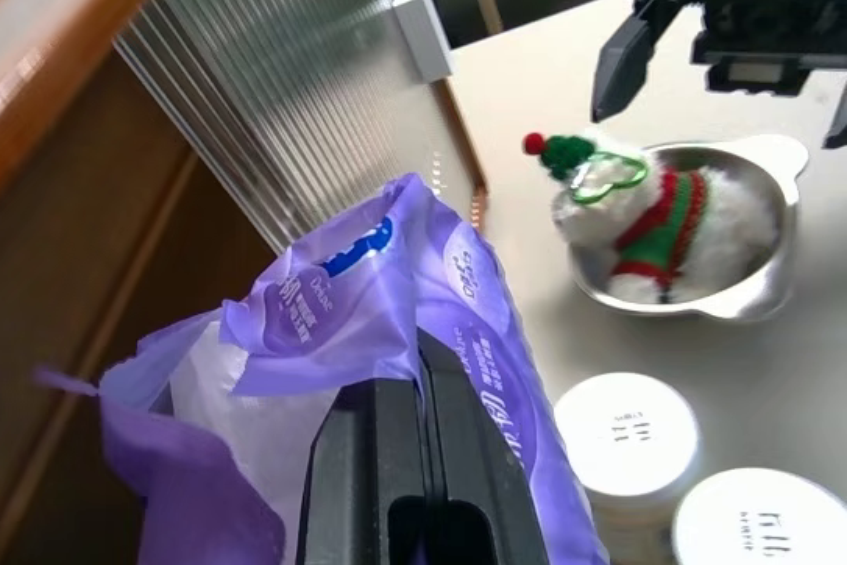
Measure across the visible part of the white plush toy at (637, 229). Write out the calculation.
True size ~ 8.7 cm
Edge pixels: (616, 298), (658, 163)
Size in pixels = sqrt((658 - 616)**2 + (298 - 163)**2) = 141 px
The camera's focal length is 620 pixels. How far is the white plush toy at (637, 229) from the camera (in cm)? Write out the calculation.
Distance = focal length * true size / size in pixels = 620 * 8.7 / 141 = 38.3 cm
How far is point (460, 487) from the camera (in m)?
0.070
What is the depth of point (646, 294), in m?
0.366
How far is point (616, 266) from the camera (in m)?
0.387
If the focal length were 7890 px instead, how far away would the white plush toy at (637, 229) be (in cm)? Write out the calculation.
Distance = focal length * true size / size in pixels = 7890 * 8.7 / 141 = 486.8 cm
